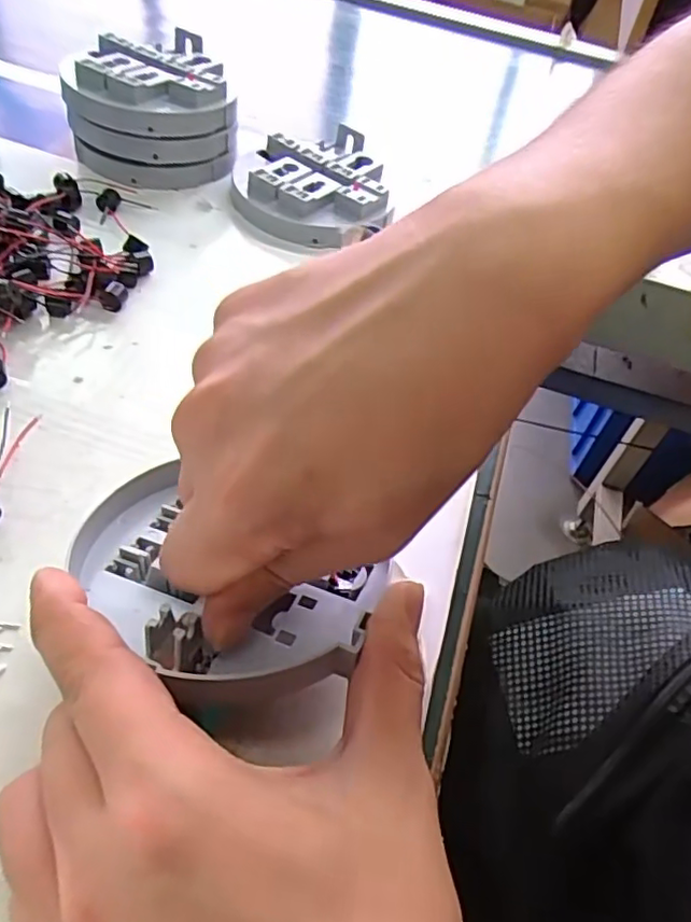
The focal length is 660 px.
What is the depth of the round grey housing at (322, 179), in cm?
41.1
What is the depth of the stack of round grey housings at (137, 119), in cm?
41.2
